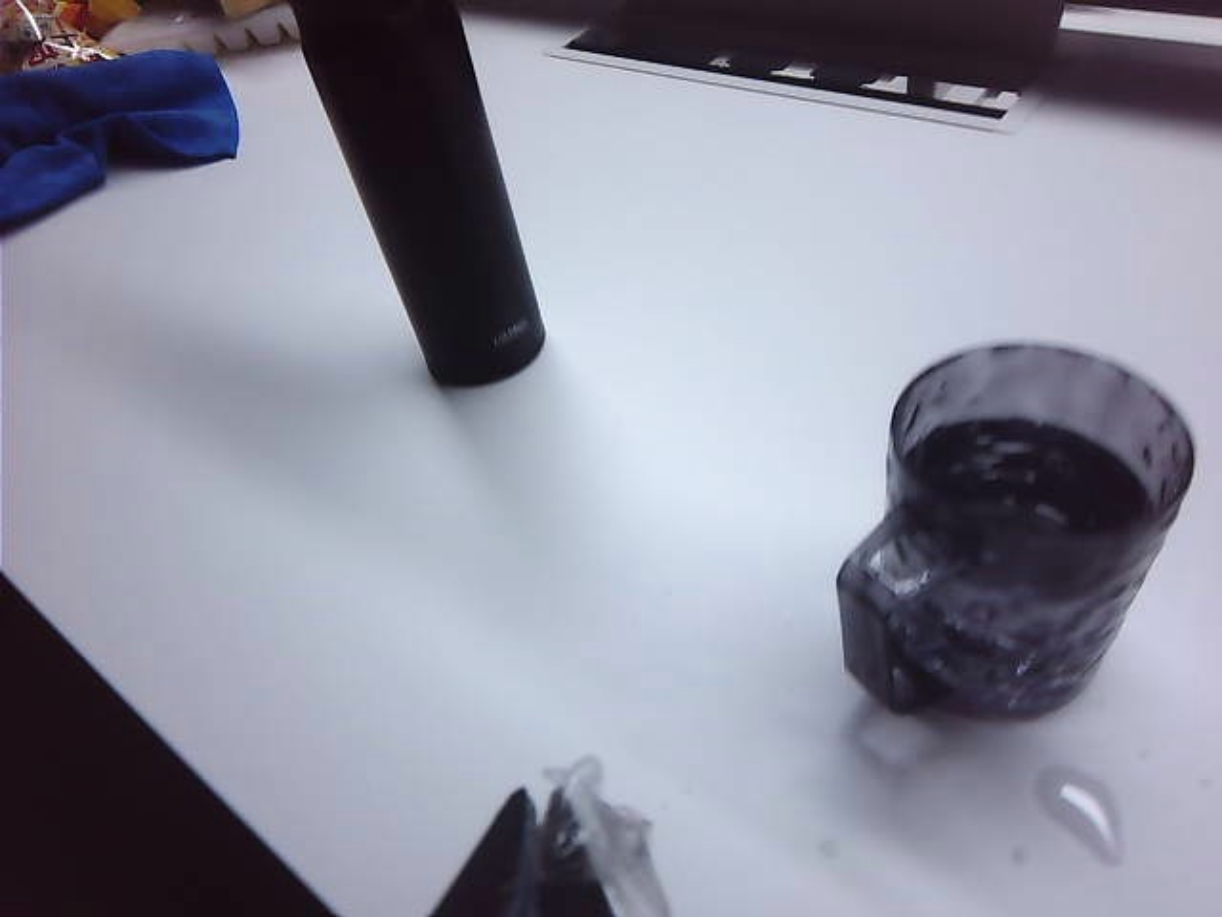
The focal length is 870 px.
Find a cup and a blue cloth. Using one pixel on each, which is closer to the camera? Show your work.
Cup: at (1041, 467), depth ≈ 27.8 cm
Blue cloth: at (159, 106), depth ≈ 73.5 cm
Depths: 27.8 < 73.5
Answer: cup
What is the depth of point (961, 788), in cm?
27.0
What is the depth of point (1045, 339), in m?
0.406
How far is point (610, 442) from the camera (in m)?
0.400
